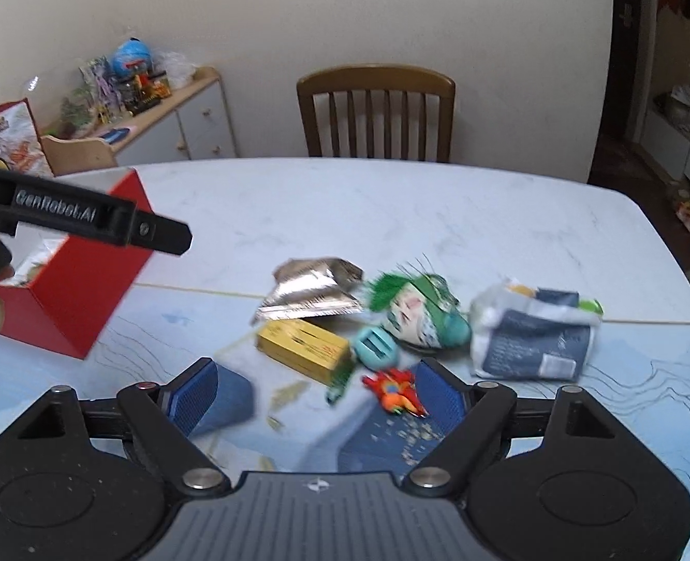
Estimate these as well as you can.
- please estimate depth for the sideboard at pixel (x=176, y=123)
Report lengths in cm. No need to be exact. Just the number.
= 92
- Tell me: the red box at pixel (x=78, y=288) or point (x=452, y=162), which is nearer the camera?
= red box at pixel (x=78, y=288)
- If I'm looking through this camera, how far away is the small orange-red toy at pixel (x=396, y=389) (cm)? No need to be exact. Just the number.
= 29
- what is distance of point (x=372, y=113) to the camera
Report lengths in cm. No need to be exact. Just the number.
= 109
